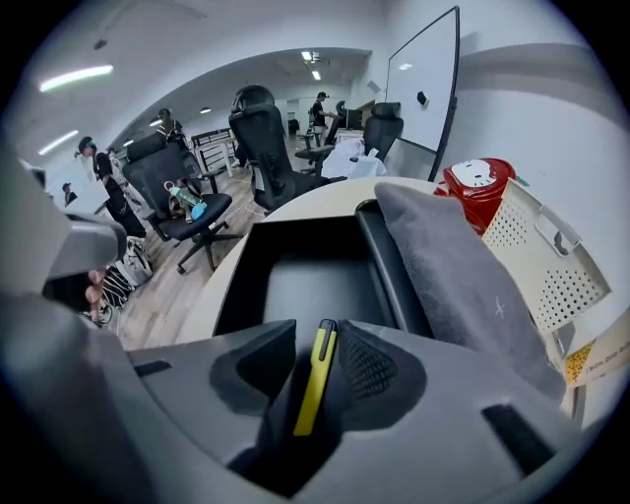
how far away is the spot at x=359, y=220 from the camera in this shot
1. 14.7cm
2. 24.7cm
1. 14.7cm
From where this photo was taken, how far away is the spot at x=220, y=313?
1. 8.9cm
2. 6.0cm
1. 8.9cm
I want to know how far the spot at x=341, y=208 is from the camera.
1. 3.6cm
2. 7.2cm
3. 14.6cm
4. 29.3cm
4. 29.3cm
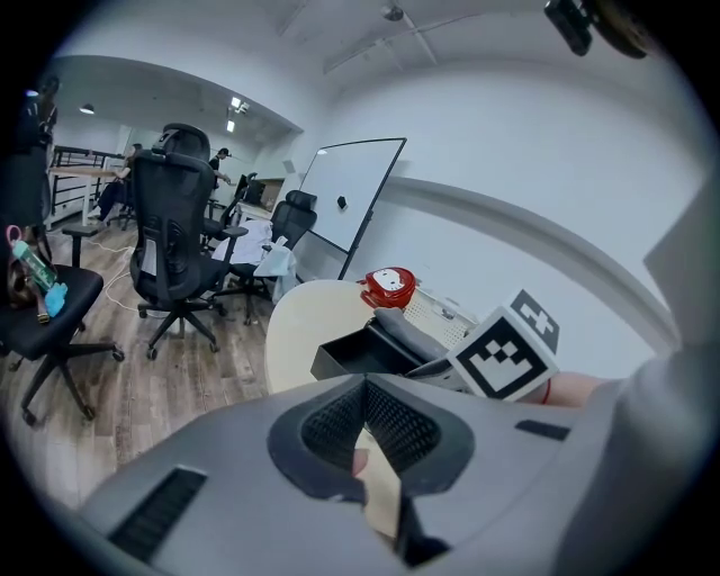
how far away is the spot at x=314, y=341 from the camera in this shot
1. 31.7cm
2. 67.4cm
1. 31.7cm
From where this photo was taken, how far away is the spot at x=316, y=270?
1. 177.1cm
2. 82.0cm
1. 177.1cm
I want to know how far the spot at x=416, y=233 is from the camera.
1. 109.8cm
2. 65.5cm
1. 109.8cm
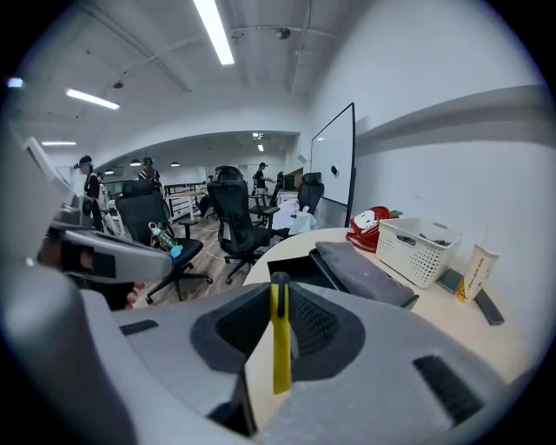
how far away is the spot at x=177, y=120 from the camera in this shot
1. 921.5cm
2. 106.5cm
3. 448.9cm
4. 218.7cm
4. 218.7cm
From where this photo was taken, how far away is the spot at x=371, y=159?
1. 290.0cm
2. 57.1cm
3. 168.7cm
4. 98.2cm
4. 98.2cm
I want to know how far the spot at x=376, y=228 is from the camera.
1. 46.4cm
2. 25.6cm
1. 46.4cm
